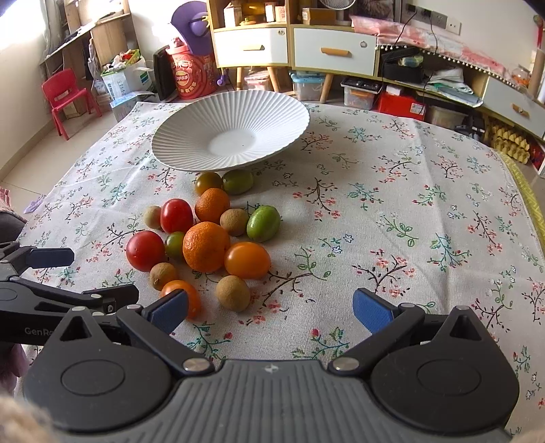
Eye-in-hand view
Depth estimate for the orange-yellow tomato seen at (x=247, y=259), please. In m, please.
0.197
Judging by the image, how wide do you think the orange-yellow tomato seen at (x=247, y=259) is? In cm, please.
3.7
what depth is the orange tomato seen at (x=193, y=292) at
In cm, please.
18.8
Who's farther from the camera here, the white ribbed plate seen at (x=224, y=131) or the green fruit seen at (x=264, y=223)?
white ribbed plate
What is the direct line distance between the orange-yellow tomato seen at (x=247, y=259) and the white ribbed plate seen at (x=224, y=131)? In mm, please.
234
